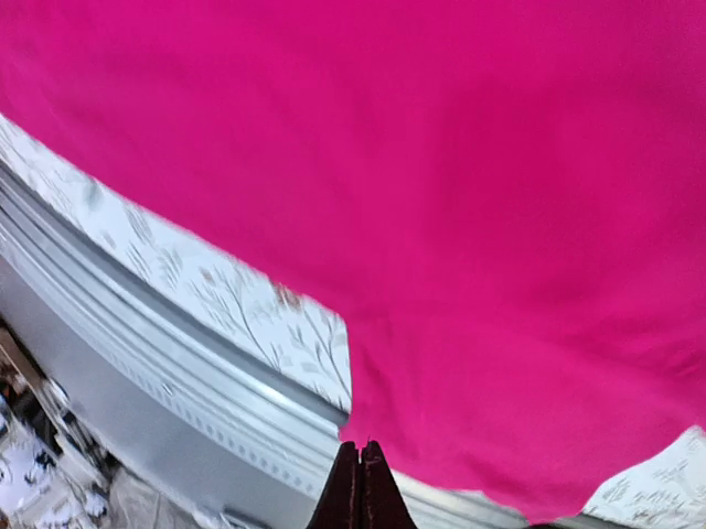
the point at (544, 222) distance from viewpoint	12.0cm
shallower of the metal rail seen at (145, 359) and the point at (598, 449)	the point at (598, 449)
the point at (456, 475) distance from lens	20.1cm
